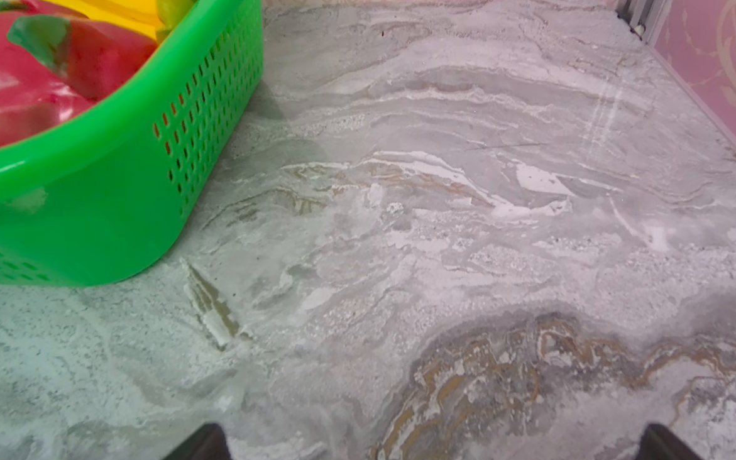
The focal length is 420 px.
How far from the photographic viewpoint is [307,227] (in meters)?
0.236

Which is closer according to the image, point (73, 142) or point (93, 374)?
point (73, 142)

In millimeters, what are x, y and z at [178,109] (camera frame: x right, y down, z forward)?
(-83, -51, 202)

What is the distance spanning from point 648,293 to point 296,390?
0.549ft

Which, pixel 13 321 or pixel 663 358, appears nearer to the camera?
pixel 663 358

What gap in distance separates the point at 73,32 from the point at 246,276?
0.380 ft

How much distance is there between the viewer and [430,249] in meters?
0.219

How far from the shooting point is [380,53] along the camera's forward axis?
1.118 feet

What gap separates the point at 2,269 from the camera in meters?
0.200

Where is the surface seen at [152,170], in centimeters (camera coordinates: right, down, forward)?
(-9.0, -2.4, 19.5)

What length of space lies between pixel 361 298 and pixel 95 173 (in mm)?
114

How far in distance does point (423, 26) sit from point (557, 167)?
7.47 inches

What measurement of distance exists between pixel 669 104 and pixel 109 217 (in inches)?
13.41

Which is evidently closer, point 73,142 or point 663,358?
point 73,142

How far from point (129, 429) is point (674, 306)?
238 millimetres

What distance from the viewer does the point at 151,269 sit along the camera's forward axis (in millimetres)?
228

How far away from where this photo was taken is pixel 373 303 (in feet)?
0.667

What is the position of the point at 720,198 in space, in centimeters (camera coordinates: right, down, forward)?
(20.5, -1.7, 21.9)

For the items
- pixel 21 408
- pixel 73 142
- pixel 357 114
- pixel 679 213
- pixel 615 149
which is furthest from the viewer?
pixel 357 114

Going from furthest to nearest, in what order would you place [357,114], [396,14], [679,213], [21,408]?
[396,14], [357,114], [679,213], [21,408]

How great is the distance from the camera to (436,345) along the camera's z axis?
0.187m

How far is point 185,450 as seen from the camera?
0.090 meters

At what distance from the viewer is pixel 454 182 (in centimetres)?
24.6
